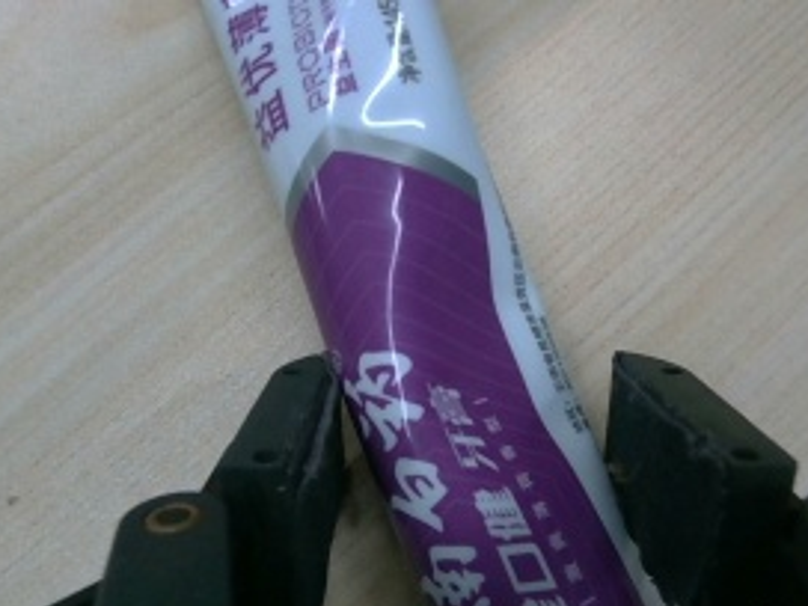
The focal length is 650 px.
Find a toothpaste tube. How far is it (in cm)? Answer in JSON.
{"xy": [479, 441], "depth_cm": 9.0}
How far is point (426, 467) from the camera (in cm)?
8.6
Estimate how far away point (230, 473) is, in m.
0.067
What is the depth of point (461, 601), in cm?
7.6
